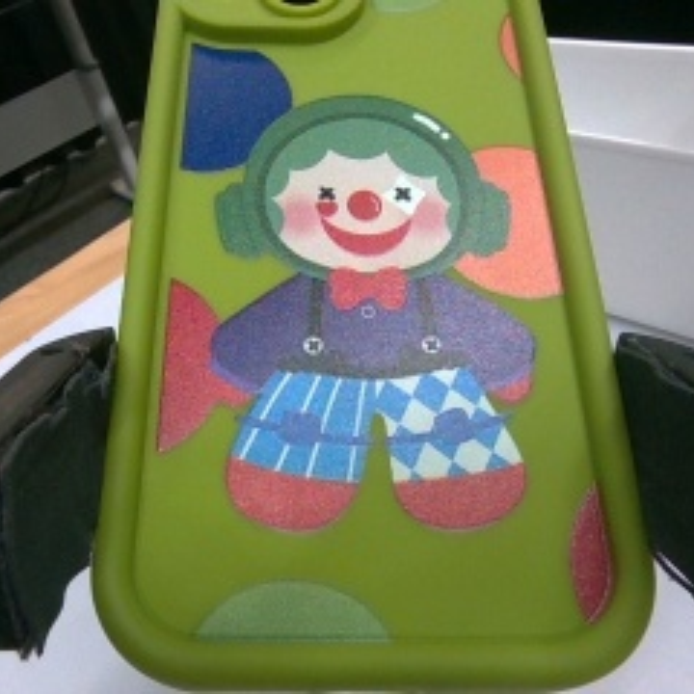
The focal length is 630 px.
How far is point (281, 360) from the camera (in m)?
0.09
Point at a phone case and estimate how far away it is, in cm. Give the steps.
Position in the image: (374, 530)
Edges: (120, 344), (608, 344)
Size in pixels = 608 - 120 = 488 px
Physical size ~ 6.9 cm
Depth = focal length * physical size / size in pixels = 630 * 6.9 / 488 = 8.9 cm
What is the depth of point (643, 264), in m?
0.27
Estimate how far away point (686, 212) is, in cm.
24.2
